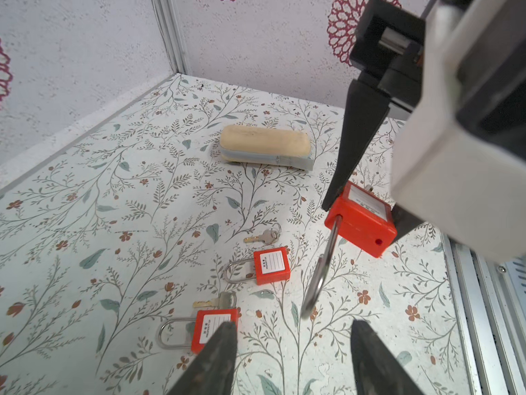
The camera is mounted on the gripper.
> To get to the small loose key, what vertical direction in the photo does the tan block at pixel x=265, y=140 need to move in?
down
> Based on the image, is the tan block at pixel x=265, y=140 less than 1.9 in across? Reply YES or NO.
NO
